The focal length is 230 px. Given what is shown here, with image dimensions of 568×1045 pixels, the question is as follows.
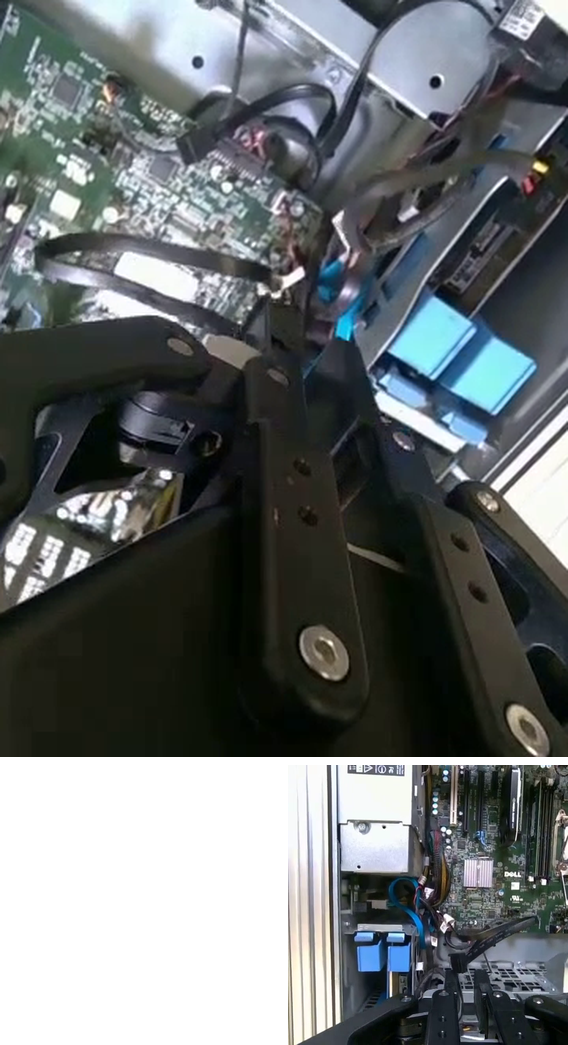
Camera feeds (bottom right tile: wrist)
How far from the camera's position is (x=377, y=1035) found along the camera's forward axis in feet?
0.318

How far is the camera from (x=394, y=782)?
20.6 cm

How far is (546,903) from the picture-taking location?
1.148 feet

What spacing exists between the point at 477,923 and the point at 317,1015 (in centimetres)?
31.6

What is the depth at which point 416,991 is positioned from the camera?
257 millimetres

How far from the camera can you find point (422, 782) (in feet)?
0.924

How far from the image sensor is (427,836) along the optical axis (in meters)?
0.303

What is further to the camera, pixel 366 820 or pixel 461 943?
pixel 461 943

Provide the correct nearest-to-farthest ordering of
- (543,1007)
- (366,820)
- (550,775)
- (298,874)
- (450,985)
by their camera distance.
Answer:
1. (543,1007)
2. (450,985)
3. (366,820)
4. (550,775)
5. (298,874)

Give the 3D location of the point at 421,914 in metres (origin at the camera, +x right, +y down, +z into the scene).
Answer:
(-0.007, 0.012, 0.289)

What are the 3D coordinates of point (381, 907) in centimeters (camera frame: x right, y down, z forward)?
(-5.5, 0.2, 28.0)

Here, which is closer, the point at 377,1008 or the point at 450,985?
the point at 377,1008

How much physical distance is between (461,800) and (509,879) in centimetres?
13.9

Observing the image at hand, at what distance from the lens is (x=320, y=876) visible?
388 millimetres

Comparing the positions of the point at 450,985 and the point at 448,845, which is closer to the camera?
the point at 450,985

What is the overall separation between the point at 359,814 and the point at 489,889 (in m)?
0.218

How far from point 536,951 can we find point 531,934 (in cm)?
3.2

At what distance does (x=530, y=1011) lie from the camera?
10.3cm

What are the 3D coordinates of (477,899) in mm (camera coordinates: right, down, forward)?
(78, -9, 355)

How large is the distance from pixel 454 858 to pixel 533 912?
0.497 feet

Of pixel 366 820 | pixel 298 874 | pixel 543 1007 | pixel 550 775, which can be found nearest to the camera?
pixel 543 1007

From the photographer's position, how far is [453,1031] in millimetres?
82

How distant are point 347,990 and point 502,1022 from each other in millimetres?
207
